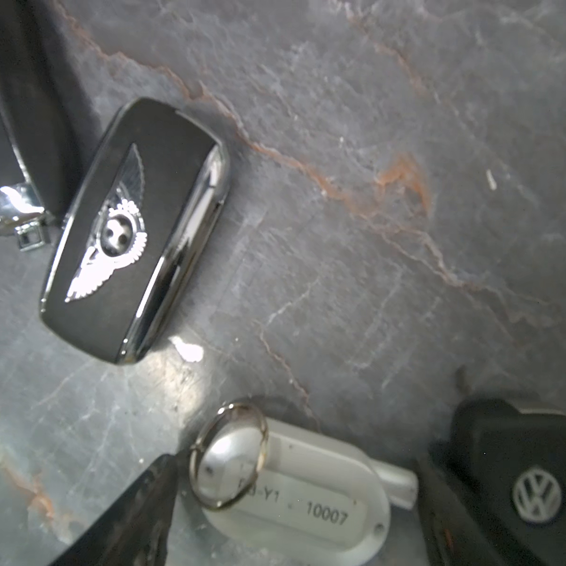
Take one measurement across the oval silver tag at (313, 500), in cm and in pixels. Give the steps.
Actual size ≈ 5.7 cm
Opposite edges: (192, 453), (389, 530)
Size in pixels = sqrt((389 - 192)^2 + (530 - 453)^2) = 212 px
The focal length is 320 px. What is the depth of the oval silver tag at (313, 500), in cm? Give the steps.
Distance from the camera = focal length * actual size / size in pixels = 320 * 5.7 / 212 = 8.6 cm
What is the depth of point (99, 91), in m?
0.10
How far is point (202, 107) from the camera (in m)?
0.10
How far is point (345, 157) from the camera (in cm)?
9.7
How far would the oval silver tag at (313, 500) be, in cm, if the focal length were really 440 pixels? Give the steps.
Distance from the camera = focal length * actual size / size in pixels = 440 * 5.7 / 212 = 11.8 cm
